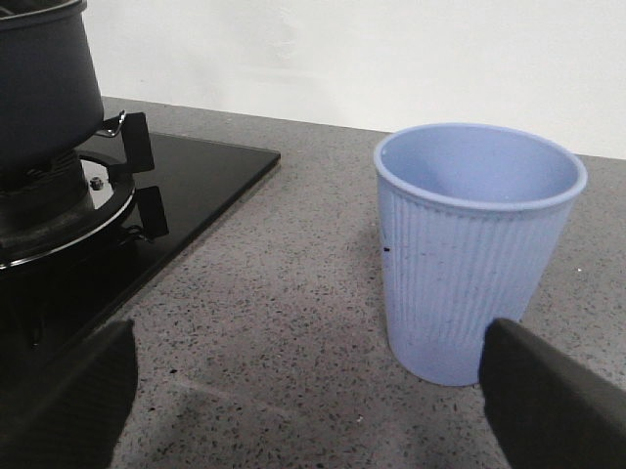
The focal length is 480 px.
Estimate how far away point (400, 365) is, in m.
0.24
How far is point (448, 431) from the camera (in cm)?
21.2
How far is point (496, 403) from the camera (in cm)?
9.9
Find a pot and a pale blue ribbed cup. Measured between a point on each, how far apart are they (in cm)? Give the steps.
Pot: at (51, 100), depth ≈ 30.2 cm
Pale blue ribbed cup: at (483, 215), depth ≈ 17.3 cm
Gap across the image ≈ 23.8 cm
Depth gap = 30.2 − 17.3 = 12.9 cm
Distance = √(gap across the image² + depth gap²) = √(23.8² + 12.9²) = 27.1 cm
